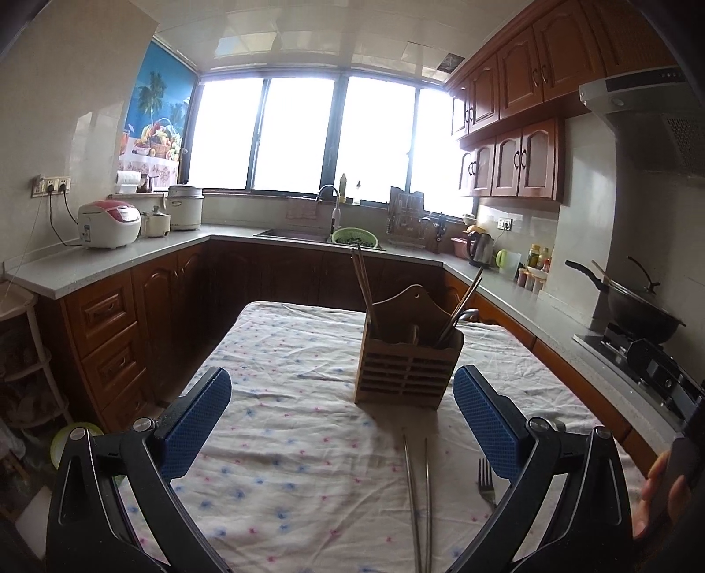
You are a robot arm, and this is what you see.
Input: 200 centimeters: is the surface at [562, 188] farther than that from the camera?
Output: No
Input: Do you think the surface at [198, 140] or the surface at [550, 228] is closer to the camera? Reply in plain English.
Output: It's the surface at [550, 228].
Input: Tell me if the surface at [300, 471] is nearer to the camera than 50 centimeters.
Output: Yes
Input: Which of the surface at [385, 85] or the surface at [317, 481] is the shorter distance from the camera? Reply in plain English.
Output: The closer one is the surface at [317, 481].
Input: What's the camera depth reading for the surface at [333, 383]? Reply in plain English.
Output: I'd estimate 44.6 centimeters.
Input: Can you estimate how far the surface at [300, 471] is from the surface at [198, 140]? Reply in plain English.
Output: Straight line: 267.6 centimeters.
